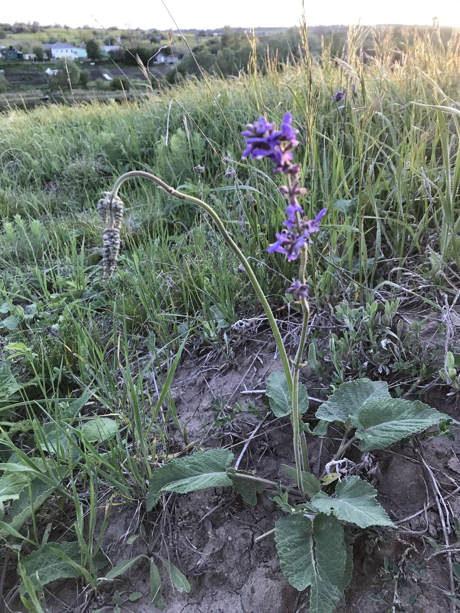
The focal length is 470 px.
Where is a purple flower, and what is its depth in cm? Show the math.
Position in the image: (272, 143)
Opposite edges: (246, 126), (299, 168)
Size in pixels = sqrt((299 - 246)**2 + (168 - 126)**2) = 68 px
Actual size ~ 4.8 cm
Distance = focal length * actual size / size in pixels = 470 * 4.8 / 68 = 33.2 cm
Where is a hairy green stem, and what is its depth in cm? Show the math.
Position in the image: (299, 355)
Opposite edges: (289, 179), (304, 468)
Size in pixels = sqrt((304 - 289)**2 + (468 - 179)**2) = 289 px
Actual size ~ 25.4 cm
Distance = focal length * actual size / size in pixels = 470 * 25.4 / 289 = 41.3 cm
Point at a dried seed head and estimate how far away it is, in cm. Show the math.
Position in the image: (111, 231)
Opposite edges: (107, 280), (111, 194)
Size in pixels = sqrt((111 - 107)**2 + (280 - 194)**2) = 86 px
Actual size ~ 7.1 cm
Distance = focal length * actual size / size in pixels = 470 * 7.1 / 86 = 38.8 cm
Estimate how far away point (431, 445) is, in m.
0.55
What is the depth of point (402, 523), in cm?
50.0
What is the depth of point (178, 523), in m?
0.56
